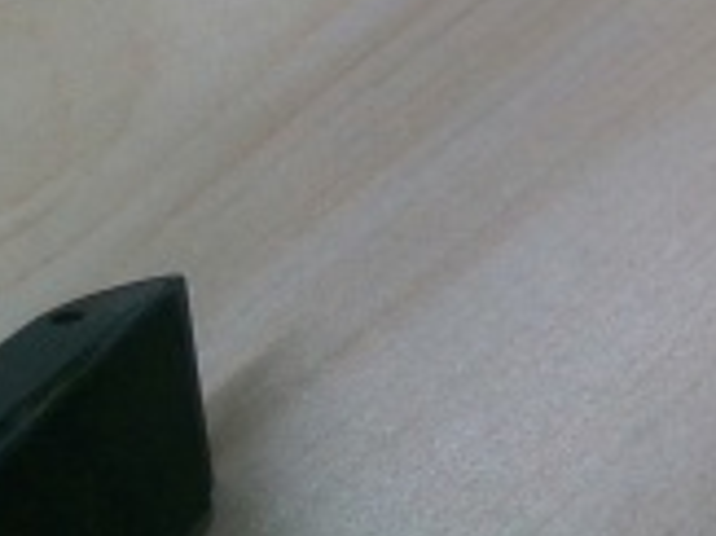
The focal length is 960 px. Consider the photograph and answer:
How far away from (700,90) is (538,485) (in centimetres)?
6.4

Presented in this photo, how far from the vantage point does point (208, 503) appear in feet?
0.38

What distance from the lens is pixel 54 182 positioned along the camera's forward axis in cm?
14.8

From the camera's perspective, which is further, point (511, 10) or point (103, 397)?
point (511, 10)

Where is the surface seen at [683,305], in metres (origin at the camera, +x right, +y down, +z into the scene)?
(0.043, 0.005, 0.120)

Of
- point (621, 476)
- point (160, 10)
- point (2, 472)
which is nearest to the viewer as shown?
point (2, 472)

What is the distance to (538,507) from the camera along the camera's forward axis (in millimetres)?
113

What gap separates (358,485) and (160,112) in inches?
2.60

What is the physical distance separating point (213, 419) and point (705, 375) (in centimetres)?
6.3

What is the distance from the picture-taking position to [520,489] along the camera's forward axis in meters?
0.12

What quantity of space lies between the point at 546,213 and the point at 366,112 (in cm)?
3.2

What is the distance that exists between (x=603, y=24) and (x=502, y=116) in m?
0.02

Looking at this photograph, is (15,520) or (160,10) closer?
(15,520)

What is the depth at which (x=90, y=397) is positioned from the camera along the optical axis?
8.2 centimetres

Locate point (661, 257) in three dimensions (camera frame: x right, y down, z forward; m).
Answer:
(0.041, -0.001, 0.124)

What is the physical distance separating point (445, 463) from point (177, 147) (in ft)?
0.21

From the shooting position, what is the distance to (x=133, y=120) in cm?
15.1

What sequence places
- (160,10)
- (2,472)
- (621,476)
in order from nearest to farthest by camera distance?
(2,472)
(621,476)
(160,10)

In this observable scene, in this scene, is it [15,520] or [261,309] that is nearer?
[15,520]

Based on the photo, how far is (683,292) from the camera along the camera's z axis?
0.12m

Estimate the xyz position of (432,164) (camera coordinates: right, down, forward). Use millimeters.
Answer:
(11, -15, 138)

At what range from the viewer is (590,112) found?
5.40 inches

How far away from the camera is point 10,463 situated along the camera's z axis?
7.3 cm
